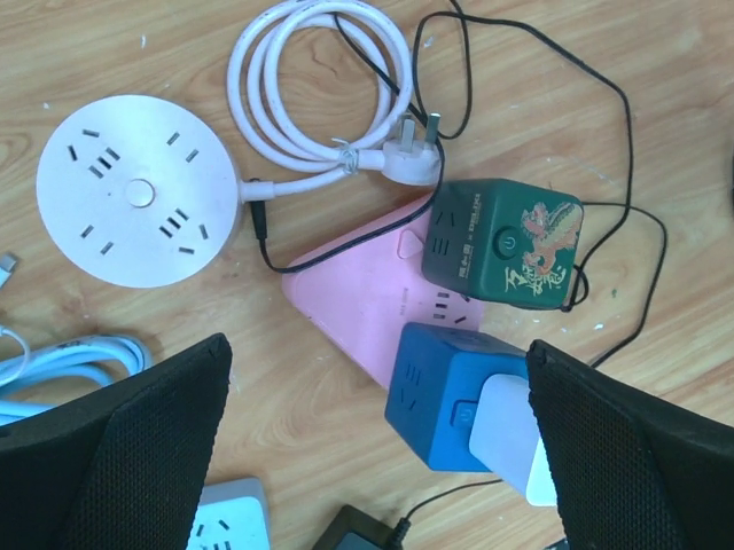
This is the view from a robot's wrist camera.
1. Seen from the camera, would moving rightward make the gripper's sideways miss of the white power strip at <228, 527> worse?
Yes.
2. In image pixels, stepping by dx = x of the white power strip at <228, 527> minus x of the green charger plug at <506, 224> moves you which way, right or left?
Left.
